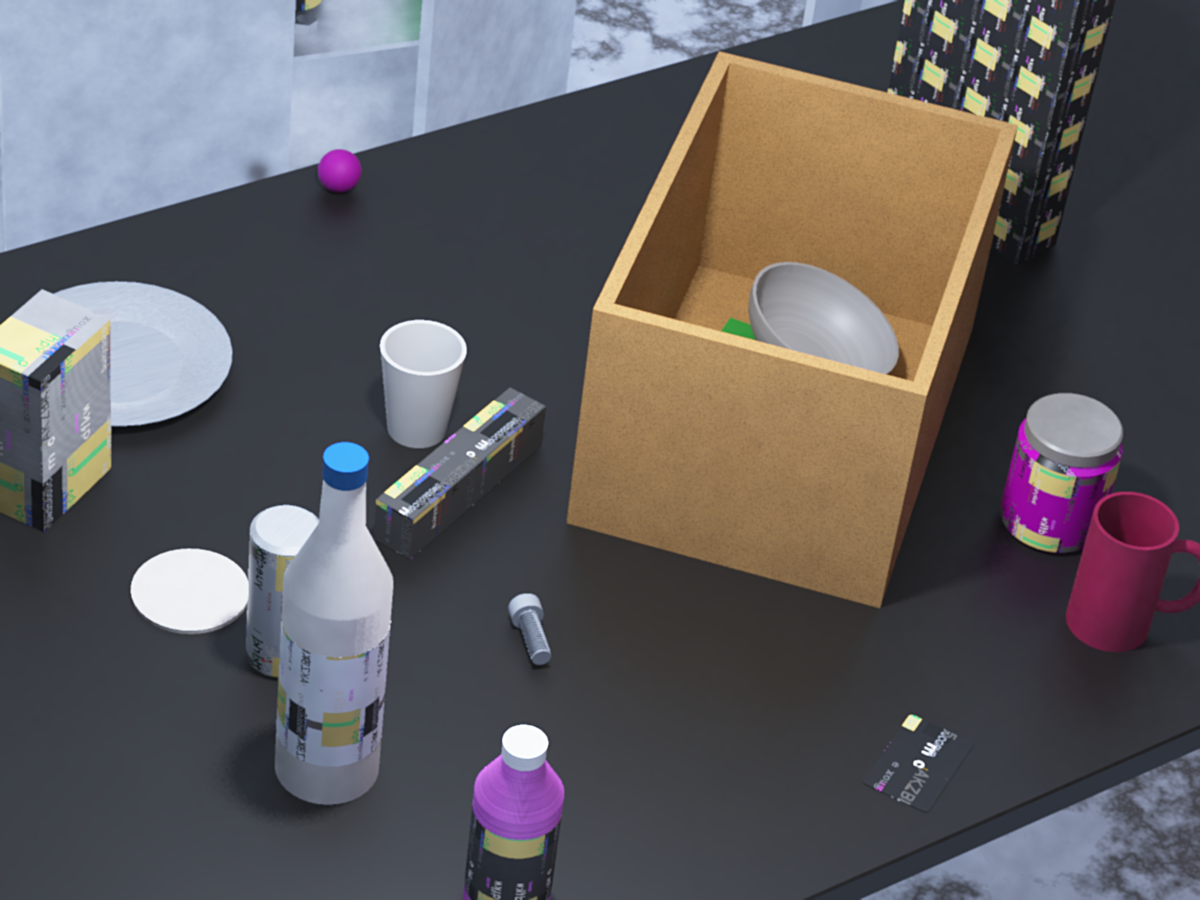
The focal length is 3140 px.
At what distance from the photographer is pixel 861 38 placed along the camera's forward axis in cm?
310.6

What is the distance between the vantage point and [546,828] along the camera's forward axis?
7.025ft

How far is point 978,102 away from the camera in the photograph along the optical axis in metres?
2.802

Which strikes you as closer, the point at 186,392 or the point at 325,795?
the point at 325,795

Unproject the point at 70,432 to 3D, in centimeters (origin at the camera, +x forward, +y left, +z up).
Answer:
(243.3, 41.0, 1.4)

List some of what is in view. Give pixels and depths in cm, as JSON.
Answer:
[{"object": "cup", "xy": [420, 380], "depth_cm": 251.8}, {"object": "bowl", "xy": [820, 317], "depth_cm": 271.4}]

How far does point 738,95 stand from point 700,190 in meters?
0.087

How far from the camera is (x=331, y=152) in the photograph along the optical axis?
2.811 metres

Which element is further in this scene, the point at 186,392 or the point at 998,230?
the point at 998,230

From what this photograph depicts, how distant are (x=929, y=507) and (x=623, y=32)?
6.941 feet

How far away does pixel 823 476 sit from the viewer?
2.420m

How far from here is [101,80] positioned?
330.5cm

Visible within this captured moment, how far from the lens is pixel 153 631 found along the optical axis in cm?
238.8

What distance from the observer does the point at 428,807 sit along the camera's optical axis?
7.481 ft

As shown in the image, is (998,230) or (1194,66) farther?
(1194,66)

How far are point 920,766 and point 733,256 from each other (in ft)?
1.962

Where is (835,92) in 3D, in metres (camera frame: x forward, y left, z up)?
(2.643, -0.198, 0.300)

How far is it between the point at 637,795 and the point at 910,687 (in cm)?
25.1
